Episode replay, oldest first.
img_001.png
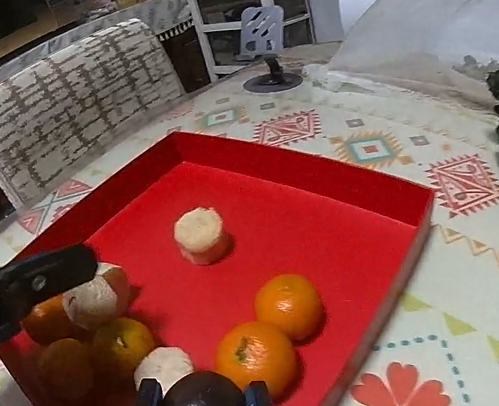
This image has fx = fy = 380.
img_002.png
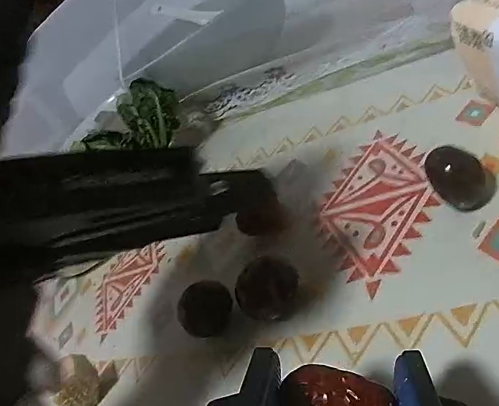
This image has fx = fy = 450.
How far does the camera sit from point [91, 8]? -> Roughly 49.2 cm
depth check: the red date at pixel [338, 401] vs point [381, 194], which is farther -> Point [381, 194]
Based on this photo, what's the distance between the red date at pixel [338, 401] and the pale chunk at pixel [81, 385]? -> Roughly 17.4 cm
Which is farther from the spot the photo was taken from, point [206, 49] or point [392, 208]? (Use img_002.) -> Point [206, 49]
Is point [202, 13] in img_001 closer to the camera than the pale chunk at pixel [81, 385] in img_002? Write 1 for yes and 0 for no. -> 0
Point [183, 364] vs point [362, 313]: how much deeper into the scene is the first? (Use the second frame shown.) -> Roughly 4.2 cm
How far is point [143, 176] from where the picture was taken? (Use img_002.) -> Roughly 13.6 cm
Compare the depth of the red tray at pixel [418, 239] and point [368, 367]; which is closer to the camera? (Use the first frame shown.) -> Point [368, 367]
